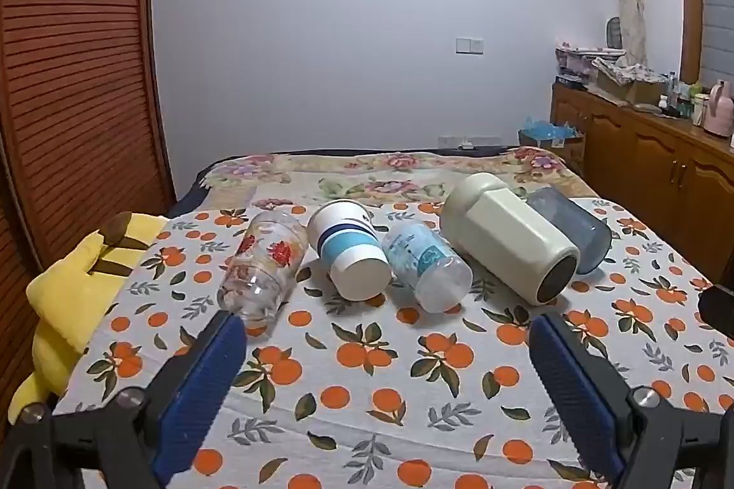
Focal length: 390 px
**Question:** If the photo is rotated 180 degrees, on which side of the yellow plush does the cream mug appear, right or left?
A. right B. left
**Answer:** B.

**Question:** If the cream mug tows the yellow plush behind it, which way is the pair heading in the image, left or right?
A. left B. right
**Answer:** B.

